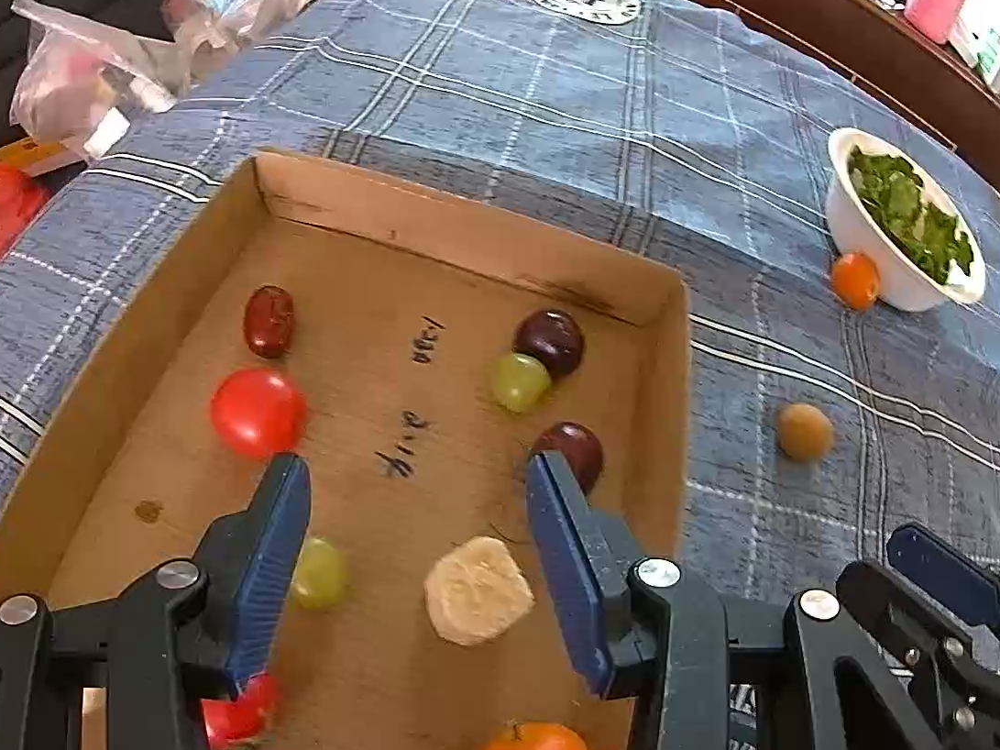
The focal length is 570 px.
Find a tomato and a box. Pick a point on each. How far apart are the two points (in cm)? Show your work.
Tomato: pixel (258, 411), depth ≈ 18.4 cm
Box: pixel (386, 717), depth ≈ 15.1 cm
Offset in the image plane ≈ 10.8 cm
Depth offset = 18.4 - 15.1 = 3.3 cm
Total distance = sqrt(offset in the image plane^2 + depth offset^2) = sqrt(10.8^2 + 3.3^2) = 11.3 cm
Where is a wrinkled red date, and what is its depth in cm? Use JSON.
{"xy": [269, 315], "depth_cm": 22.0}
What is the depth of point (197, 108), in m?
0.302
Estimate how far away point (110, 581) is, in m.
0.167
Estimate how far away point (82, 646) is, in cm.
6.1
